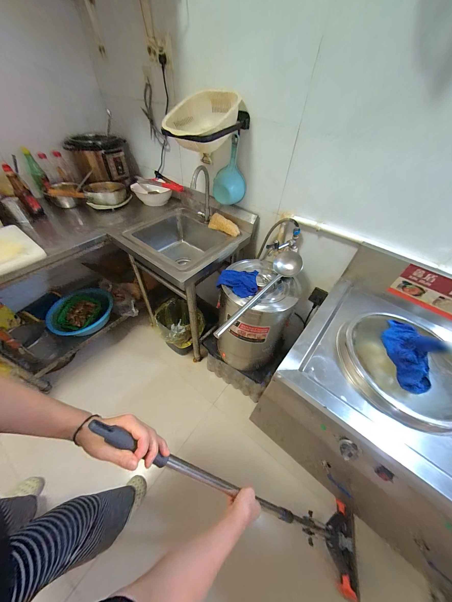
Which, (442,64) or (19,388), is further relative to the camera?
(442,64)

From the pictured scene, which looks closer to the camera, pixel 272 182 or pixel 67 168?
pixel 272 182

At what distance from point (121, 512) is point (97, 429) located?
2.503 feet

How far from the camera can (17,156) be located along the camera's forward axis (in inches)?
35.98

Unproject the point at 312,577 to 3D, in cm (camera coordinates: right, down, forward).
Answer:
(39.8, 127.9, 93.6)

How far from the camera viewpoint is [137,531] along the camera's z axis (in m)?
0.811

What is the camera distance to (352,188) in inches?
28.09

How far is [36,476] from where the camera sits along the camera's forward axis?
0.901 m

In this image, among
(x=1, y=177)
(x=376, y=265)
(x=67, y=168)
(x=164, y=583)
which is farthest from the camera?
(x=67, y=168)

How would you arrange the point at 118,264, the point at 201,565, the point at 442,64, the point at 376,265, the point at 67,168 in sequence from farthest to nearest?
the point at 118,264, the point at 67,168, the point at 376,265, the point at 442,64, the point at 201,565

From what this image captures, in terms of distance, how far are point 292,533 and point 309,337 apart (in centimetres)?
124.6

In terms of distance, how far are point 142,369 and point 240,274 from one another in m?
0.925

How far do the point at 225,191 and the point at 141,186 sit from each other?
519 mm

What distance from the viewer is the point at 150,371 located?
128.6 cm

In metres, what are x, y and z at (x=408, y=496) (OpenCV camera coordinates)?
(0.432, 0.462, 0.479)

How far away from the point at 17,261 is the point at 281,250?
101.2 centimetres

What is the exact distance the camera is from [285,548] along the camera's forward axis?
3.462ft

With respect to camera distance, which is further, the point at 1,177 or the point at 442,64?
the point at 1,177

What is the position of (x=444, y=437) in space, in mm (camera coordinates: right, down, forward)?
(497, 310, 460)

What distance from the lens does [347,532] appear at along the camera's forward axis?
802 millimetres

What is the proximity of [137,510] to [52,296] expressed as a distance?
124.5 centimetres

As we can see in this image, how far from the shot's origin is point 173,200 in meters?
1.121

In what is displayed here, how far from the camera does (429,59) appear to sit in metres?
0.474
